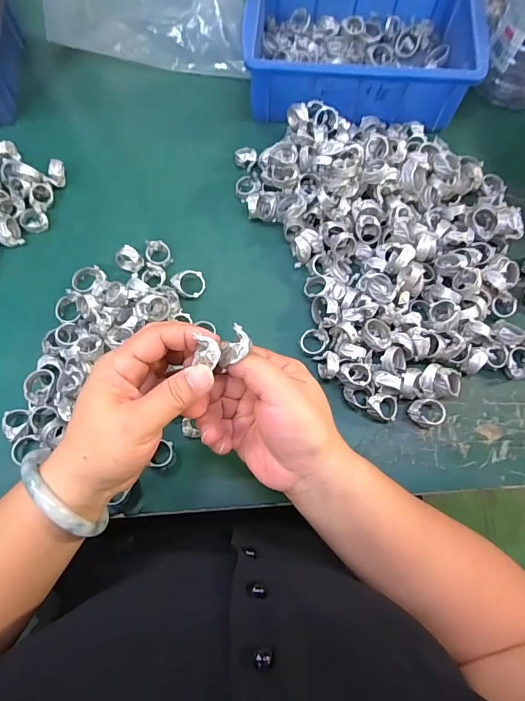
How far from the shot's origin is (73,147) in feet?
1.57

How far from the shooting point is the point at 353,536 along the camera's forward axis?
0.26 meters

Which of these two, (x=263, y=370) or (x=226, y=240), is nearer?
(x=263, y=370)

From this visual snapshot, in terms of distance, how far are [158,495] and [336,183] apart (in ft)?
1.08

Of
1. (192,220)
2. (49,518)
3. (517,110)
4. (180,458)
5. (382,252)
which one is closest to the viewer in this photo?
(49,518)

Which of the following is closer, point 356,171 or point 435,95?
point 356,171

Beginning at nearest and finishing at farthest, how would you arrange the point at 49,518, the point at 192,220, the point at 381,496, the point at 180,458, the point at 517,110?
the point at 49,518
the point at 381,496
the point at 180,458
the point at 192,220
the point at 517,110

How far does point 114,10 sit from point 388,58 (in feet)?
1.15

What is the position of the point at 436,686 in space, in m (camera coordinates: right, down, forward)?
(0.082, 0.160, 0.190)

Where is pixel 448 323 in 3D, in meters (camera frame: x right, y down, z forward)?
(0.163, -0.022, 0.373)

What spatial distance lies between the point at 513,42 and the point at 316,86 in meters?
0.21

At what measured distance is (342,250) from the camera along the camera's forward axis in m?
0.42

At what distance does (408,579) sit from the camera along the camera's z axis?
260 mm

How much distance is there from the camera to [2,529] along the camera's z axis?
0.757 ft

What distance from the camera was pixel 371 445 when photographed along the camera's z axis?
0.36 meters

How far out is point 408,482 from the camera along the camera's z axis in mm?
359

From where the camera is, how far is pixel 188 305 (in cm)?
40.1

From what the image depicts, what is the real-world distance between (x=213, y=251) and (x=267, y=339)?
11.1cm

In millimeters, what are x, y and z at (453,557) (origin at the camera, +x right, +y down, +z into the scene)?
(125, 137, 269)

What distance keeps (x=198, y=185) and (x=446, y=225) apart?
26.2 centimetres

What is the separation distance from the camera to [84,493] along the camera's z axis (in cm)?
23.2

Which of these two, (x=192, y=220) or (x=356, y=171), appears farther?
(x=192, y=220)

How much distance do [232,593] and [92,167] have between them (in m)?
0.46
